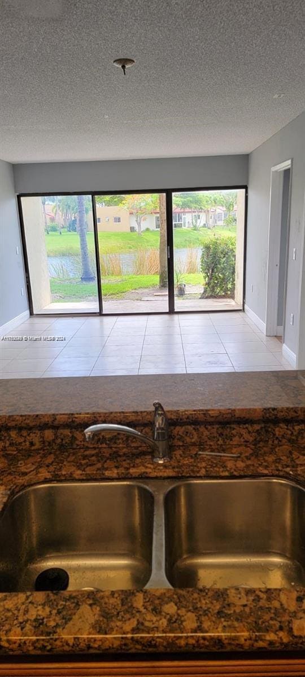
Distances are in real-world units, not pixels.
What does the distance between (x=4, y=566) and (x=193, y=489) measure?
1.63 ft

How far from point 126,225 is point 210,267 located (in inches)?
61.3

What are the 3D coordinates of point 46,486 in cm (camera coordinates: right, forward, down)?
(-28, 121, 39)

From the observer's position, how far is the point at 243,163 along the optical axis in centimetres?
710

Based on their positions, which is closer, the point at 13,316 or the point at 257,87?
the point at 257,87

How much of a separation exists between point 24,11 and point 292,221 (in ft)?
11.0

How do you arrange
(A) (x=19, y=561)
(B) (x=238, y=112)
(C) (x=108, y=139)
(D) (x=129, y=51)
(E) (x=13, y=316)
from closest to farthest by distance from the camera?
(A) (x=19, y=561) → (D) (x=129, y=51) → (B) (x=238, y=112) → (C) (x=108, y=139) → (E) (x=13, y=316)

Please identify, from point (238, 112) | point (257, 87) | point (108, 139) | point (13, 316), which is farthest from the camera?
point (13, 316)

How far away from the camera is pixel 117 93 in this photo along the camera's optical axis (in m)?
3.43

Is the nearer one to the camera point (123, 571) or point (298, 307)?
point (123, 571)

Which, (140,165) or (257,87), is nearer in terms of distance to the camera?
(257,87)

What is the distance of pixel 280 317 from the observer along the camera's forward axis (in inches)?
235

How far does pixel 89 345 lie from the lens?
19.2 ft

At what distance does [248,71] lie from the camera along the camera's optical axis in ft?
9.93

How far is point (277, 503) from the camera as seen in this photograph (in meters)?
1.20

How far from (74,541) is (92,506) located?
12 centimetres

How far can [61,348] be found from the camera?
5.78 meters

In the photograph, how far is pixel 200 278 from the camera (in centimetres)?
776

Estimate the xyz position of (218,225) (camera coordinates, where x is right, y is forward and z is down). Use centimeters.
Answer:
(108, 757, -185)

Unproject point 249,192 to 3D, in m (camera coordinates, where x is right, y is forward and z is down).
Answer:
(1.48, 7.08, -2.24)

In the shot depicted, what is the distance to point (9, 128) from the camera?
4523 millimetres

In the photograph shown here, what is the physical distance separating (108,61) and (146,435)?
2.41 m

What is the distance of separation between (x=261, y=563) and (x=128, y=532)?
0.36m
